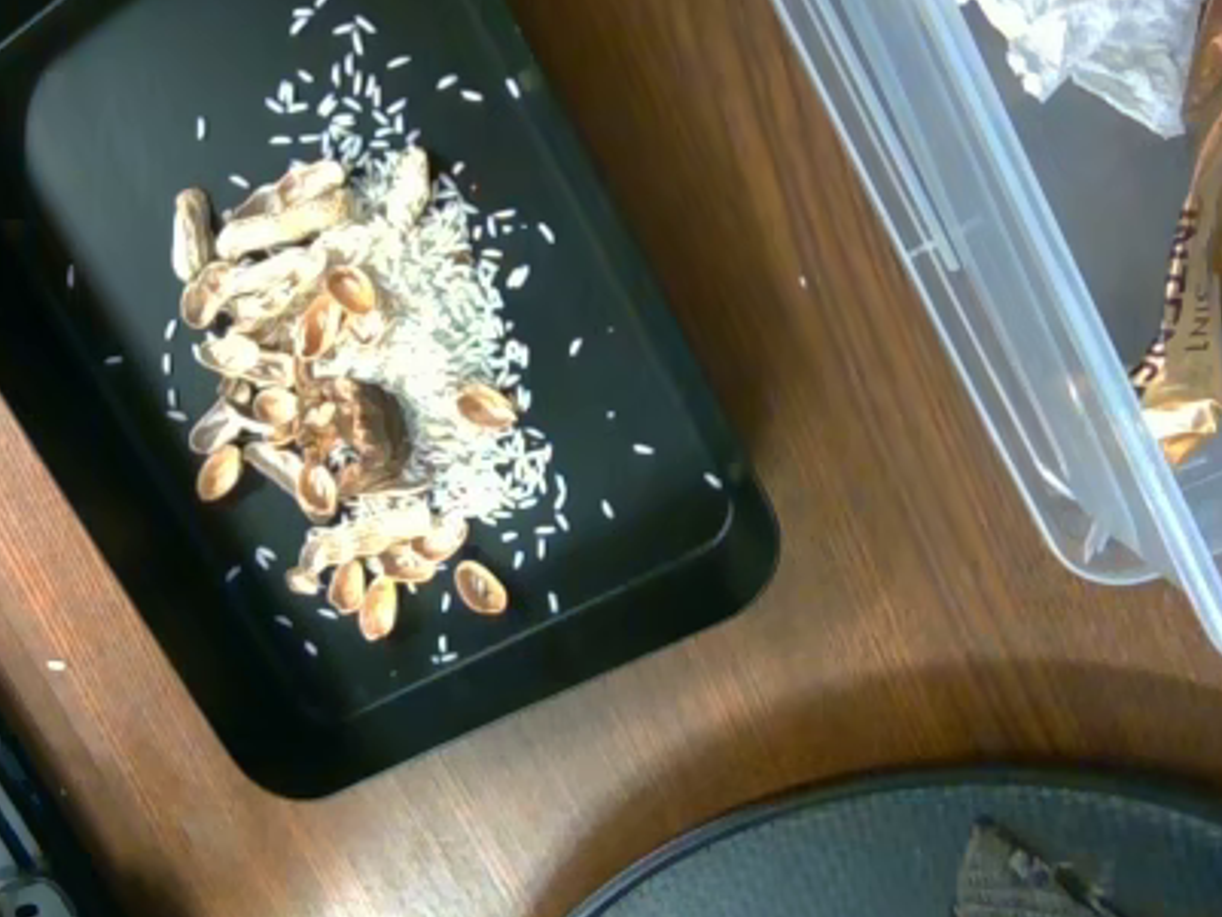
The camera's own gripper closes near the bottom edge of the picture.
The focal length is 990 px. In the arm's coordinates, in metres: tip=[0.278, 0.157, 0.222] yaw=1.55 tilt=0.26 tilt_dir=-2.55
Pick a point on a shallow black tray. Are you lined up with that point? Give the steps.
Shallow black tray: pixel (25, 92)
Spot straight below the gripper: (591, 461)
Gap right in the image ≈ -0.183 m
Gap up in the image ≈ 0.112 m
Image right, in the arm's axes = (cos(yaw), sin(yaw)) = (cos(1.55), sin(1.55)) = (0.021, 1.000)
Image up, in the arm's axes = (-sin(yaw), cos(yaw)) = (-1.000, 0.021)
Move = gap right * image right + gap up * image up = -0.183 * (0.021, 1.000) + 0.112 * (-1.000, 0.021) = (-0.116, -0.181) m
Goal = tip + move = (0.278, 0.157) + (-0.116, -0.181) = (0.162, -0.024) m
Distance to move = sqrt((-0.116)^2 + (-0.181)^2) = 0.215 m
Lined up (within 0.02 m)? 0.215 >= 0.02, so no
